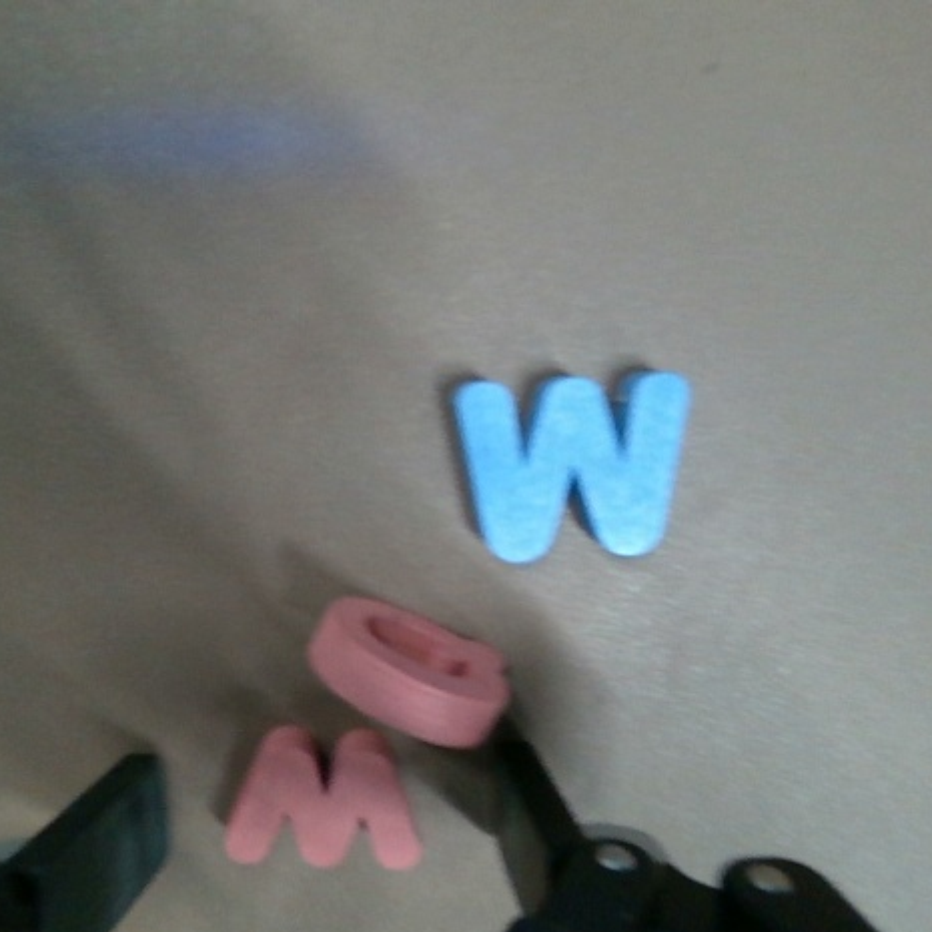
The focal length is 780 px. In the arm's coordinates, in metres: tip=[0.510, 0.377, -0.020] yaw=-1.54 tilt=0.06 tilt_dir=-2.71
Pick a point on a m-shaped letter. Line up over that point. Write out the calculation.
M-shaped letter: at (319, 796)
Spot straight below the gripper: (328, 766)
Error right in the image: about -0.001 m
Error up in the image: about 0.007 m, ignoring height (the point only appears below the landing spot because of the viewpoint)
Image right, in the arm's axes = (cos(yaw), sin(yaw)) = (cos(-1.54), sin(-1.54)) = (0.031, -1.000)
Image up, in the arm's axes = (-sin(yaw), cos(yaw)) = (1.000, 0.031)
Move = error right * image right + error up * image up = -0.001 * (0.031, -1.000) + 0.007 * (1.000, 0.031) = (0.007, 0.001) m
New position = tip + move = (0.510, 0.377) + (0.007, 0.001) = (0.517, 0.378) m
Distance to move = sqrt(0.007^2 + 0.001^2) = 0.007 m
Already lined up (within 0.02 m)? 0.007 < 0.02, so yes
